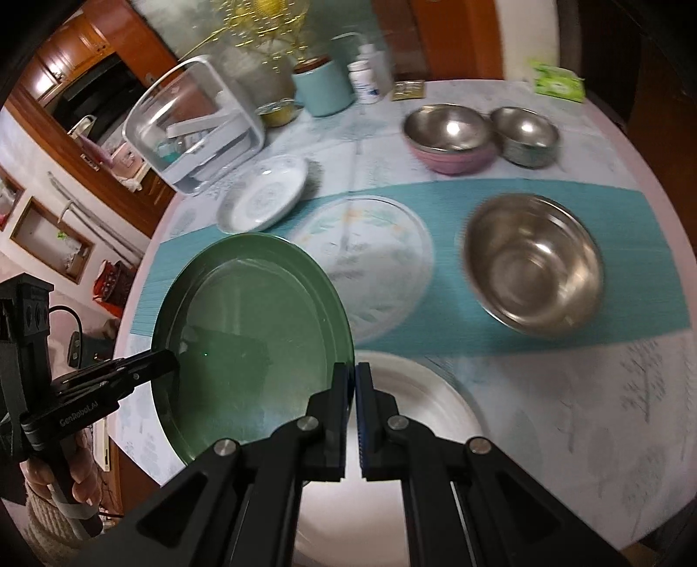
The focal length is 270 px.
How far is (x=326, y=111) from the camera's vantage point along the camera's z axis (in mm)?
474

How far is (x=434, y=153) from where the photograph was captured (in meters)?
0.263

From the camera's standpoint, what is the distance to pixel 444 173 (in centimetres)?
31.4

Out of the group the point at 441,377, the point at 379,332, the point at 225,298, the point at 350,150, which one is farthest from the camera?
the point at 350,150

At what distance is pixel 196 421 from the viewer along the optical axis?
0.158 metres

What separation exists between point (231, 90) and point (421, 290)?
52.5cm

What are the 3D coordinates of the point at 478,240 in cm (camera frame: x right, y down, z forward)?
(12.3, -5.7, 22.9)

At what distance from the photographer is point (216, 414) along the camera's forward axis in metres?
0.156

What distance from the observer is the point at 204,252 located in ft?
0.579

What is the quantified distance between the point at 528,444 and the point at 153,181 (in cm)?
175.9

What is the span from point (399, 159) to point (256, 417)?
0.376 m

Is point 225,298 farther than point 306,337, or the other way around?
point 225,298

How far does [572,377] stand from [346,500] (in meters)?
0.246

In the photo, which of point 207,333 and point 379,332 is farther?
point 379,332

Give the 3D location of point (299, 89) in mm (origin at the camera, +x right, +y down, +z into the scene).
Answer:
(-108, -454, 433)

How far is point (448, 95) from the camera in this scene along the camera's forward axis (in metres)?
0.401

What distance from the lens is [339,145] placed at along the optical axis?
0.418 meters
